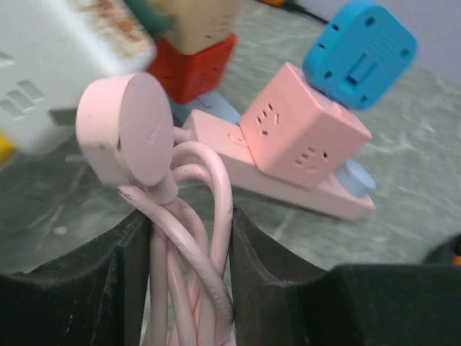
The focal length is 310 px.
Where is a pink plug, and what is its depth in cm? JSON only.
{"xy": [304, 133], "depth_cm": 20.1}
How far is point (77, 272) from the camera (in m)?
0.068
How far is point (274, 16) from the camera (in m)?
0.477
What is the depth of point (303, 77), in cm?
20.9
